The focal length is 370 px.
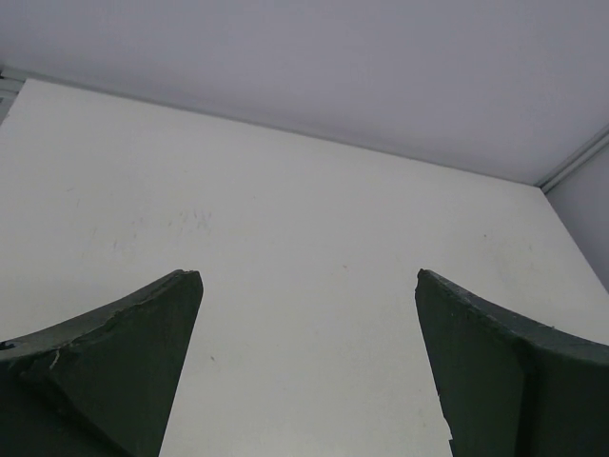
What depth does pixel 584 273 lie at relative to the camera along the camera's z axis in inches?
30.67

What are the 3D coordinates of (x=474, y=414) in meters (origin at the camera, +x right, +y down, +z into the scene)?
(0.044, 0.047, 0.096)

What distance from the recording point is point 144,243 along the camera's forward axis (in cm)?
46.9

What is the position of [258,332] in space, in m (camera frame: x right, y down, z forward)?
(-0.056, 0.122, 0.453)

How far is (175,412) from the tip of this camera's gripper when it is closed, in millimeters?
306

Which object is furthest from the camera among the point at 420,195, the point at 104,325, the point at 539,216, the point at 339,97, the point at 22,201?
the point at 539,216

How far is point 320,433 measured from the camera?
0.410 meters

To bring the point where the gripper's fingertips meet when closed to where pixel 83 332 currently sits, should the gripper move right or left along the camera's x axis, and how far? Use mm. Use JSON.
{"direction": "left", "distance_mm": 50}

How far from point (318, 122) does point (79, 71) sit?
1.350ft

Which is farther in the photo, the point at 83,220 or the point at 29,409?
the point at 83,220

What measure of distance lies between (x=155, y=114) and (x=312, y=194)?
0.952 ft

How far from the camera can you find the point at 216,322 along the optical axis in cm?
44.3

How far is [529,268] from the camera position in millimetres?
722

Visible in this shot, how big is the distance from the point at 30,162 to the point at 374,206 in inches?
20.38

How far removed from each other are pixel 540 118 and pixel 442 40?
32.7 cm

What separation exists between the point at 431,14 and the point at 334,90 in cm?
19.3

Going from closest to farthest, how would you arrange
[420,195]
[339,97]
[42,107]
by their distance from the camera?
[42,107] < [339,97] < [420,195]

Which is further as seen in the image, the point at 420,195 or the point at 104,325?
the point at 420,195

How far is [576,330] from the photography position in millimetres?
662

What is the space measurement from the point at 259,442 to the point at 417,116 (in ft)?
2.080

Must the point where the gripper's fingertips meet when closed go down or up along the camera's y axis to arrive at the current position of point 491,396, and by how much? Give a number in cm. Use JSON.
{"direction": "down", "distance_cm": 2.0}

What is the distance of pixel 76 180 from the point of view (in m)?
0.488

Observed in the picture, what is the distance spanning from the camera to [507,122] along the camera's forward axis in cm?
78.2

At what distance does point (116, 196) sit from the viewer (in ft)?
1.622

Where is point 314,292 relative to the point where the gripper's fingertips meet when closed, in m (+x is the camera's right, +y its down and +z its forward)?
(0.013, 0.065, 0.366)

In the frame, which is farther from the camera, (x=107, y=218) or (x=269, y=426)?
(x=107, y=218)

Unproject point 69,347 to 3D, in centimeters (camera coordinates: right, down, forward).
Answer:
(-4.6, 2.3, 7.3)
